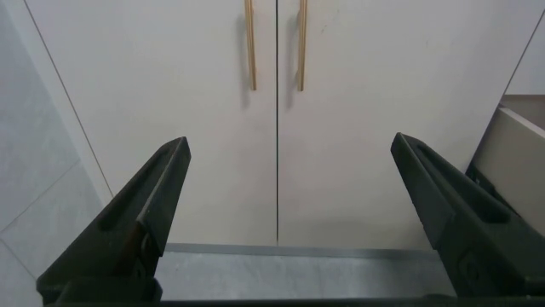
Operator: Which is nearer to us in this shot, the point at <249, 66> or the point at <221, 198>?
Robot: point at <249, 66>
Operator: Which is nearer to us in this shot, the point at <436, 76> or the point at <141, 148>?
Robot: point at <436, 76>
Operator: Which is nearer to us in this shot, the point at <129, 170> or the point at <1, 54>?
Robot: point at <1, 54>
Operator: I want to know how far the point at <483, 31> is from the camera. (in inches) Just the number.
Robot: 17
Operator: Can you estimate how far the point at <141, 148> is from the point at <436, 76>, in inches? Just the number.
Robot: 23
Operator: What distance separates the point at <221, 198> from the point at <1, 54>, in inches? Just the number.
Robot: 18
